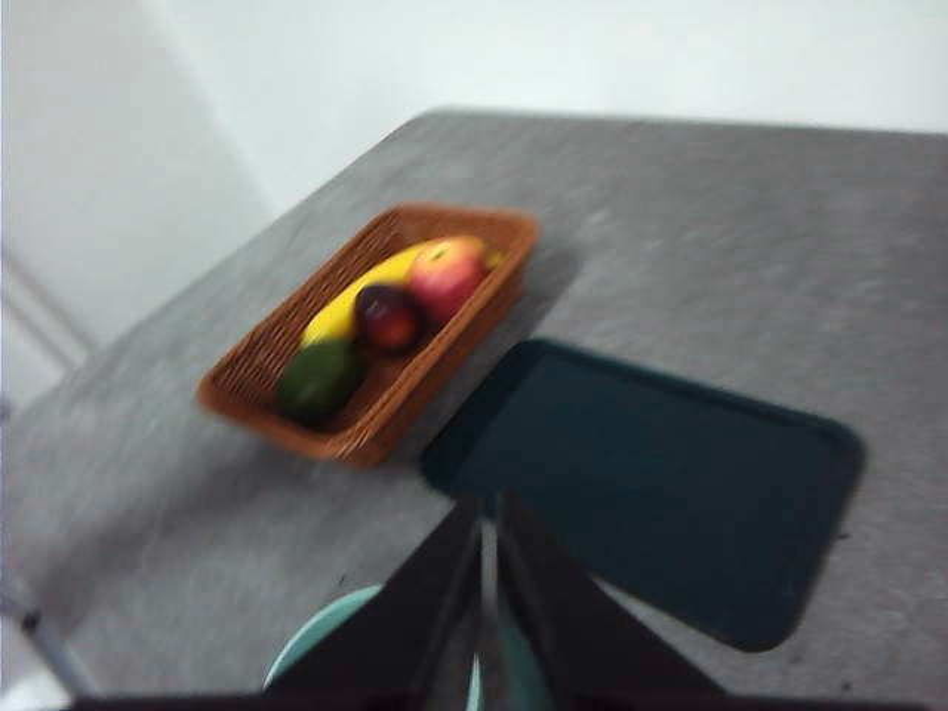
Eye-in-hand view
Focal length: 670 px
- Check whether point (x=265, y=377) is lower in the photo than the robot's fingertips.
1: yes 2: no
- 2
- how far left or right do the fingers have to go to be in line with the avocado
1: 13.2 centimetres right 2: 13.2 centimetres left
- 2
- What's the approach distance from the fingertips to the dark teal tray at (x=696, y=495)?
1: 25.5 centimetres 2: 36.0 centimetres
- 1
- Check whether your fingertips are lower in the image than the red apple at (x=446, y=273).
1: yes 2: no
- 1
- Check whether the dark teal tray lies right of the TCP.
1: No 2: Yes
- 2
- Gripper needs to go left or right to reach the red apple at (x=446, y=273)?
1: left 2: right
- 1
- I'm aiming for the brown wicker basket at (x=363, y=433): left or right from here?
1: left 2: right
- 1
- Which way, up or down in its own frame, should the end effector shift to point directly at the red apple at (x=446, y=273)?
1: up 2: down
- 2
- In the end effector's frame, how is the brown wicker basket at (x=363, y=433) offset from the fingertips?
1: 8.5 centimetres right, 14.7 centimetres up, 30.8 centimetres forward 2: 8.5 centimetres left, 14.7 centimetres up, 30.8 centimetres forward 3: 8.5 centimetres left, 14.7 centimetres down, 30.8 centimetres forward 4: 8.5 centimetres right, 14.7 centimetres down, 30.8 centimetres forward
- 3
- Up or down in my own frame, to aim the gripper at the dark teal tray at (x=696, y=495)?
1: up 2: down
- 2
